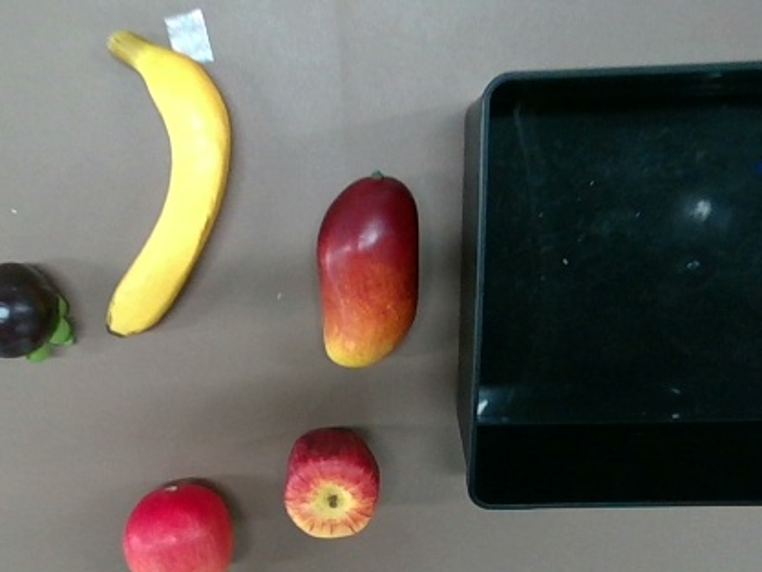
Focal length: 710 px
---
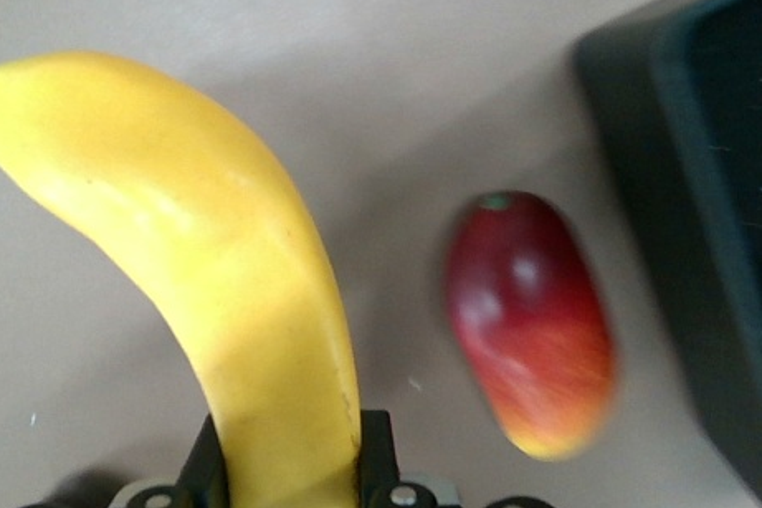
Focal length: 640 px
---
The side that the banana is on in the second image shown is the left.
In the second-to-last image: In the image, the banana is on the left.
